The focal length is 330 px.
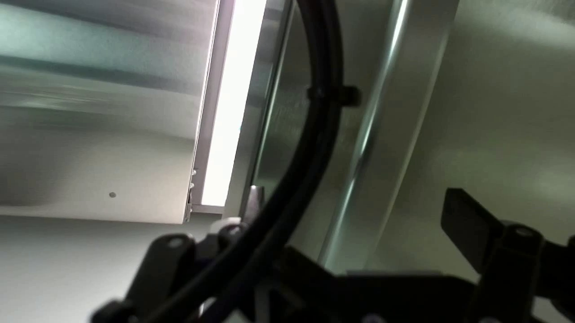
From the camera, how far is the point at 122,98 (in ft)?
1.982

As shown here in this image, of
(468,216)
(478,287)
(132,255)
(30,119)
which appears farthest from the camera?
(132,255)

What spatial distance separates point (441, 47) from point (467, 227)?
0.089 meters

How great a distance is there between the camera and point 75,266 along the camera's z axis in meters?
0.708

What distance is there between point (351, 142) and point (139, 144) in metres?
0.570

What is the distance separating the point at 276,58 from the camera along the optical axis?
0.196 meters

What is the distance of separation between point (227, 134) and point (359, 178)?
58.2cm

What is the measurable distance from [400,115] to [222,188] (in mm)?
666

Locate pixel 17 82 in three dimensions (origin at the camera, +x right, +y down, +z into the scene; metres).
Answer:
(-0.468, -0.138, 0.566)

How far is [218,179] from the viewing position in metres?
0.779

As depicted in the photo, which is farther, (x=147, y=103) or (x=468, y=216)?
(x=147, y=103)

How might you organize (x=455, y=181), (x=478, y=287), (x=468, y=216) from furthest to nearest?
(x=455, y=181)
(x=468, y=216)
(x=478, y=287)

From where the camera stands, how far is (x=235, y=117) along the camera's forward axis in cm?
71.3

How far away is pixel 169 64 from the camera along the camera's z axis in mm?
594

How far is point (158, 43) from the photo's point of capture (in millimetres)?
575

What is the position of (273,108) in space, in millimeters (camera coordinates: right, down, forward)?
(-10, -34, 202)

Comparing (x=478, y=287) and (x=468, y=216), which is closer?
(x=478, y=287)

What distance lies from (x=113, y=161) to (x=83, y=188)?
0.289ft

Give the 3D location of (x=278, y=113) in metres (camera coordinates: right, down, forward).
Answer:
(-0.007, -0.030, 0.203)

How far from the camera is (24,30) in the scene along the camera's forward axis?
0.535 meters

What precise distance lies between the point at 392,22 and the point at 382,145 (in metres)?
0.061

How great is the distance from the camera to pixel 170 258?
3.91 inches
